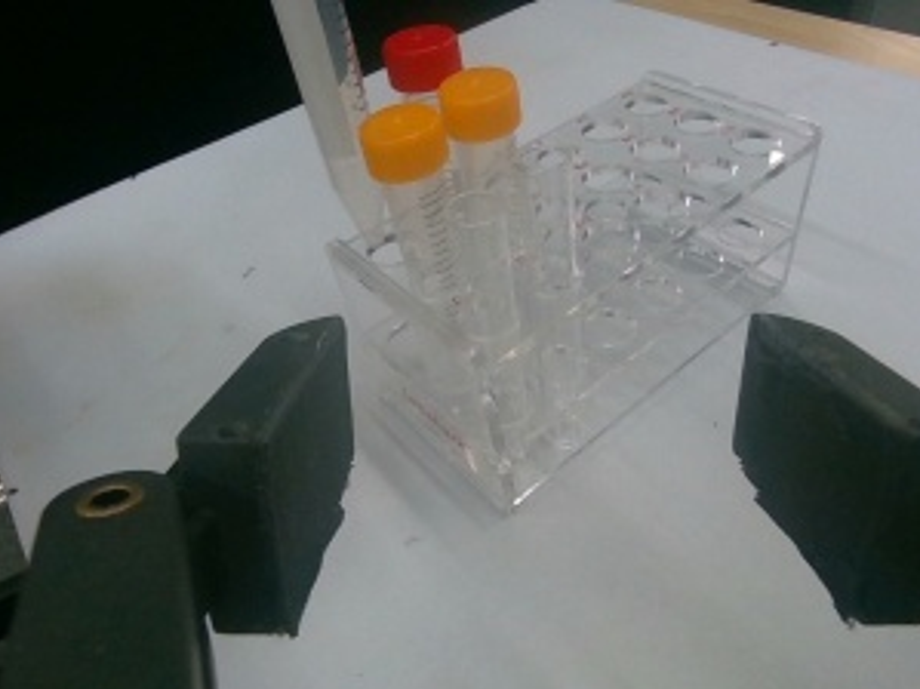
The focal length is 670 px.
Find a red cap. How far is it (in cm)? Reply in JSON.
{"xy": [423, 53], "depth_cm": 17.5}
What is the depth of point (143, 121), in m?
0.918
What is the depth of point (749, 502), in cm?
21.5
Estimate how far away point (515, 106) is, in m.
0.169
